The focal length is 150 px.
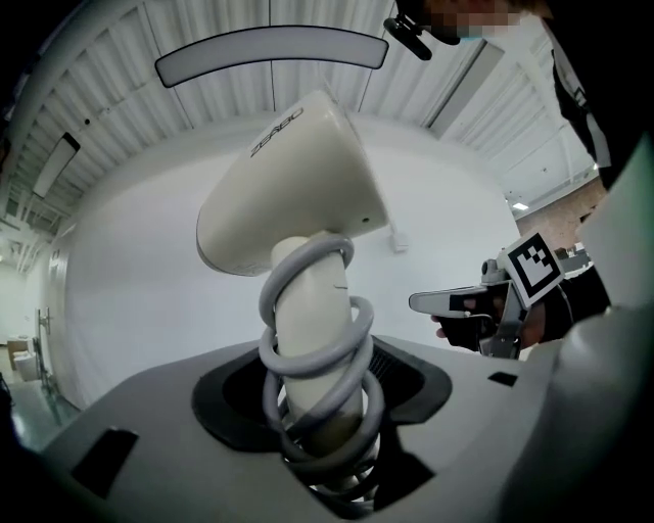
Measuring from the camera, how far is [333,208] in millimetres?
85

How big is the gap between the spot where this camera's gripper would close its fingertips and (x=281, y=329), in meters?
0.045

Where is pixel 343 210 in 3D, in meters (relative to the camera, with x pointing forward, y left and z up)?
(0.087, -0.010, 0.030)

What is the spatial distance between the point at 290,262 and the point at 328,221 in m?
0.034

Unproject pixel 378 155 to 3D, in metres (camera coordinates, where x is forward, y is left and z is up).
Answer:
(0.874, -0.343, 0.703)

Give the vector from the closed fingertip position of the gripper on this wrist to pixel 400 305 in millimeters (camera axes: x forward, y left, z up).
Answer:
(555, -334, -153)

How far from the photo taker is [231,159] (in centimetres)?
73.9

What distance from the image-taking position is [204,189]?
0.676 metres

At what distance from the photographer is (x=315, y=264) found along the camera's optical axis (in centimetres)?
8.6

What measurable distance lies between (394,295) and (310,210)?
0.697 m

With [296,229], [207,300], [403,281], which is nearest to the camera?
[296,229]

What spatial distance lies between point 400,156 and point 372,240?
0.736 m

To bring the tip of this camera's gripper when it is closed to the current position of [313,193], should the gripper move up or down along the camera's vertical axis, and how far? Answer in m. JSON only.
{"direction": "up", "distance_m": 0.090}

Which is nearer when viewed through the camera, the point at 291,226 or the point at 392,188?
the point at 291,226

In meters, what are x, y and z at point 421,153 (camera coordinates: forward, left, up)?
(0.967, -0.757, 0.865)

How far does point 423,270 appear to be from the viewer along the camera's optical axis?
723 millimetres

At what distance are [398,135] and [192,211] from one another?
1537 millimetres

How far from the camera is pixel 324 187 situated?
0.246ft

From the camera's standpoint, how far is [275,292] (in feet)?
0.275

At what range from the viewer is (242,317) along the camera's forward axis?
57.5 cm

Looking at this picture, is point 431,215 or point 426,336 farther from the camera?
point 431,215

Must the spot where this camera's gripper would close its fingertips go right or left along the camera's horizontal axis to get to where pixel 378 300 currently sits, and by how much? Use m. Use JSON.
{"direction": "right", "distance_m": 0.224}

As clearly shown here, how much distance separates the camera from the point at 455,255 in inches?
30.73

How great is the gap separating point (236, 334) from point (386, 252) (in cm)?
76.7

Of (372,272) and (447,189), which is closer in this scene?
(372,272)

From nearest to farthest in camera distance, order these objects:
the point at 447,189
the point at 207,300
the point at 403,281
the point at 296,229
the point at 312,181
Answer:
1. the point at 312,181
2. the point at 296,229
3. the point at 207,300
4. the point at 403,281
5. the point at 447,189

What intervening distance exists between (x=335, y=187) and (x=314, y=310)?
0.215 feet
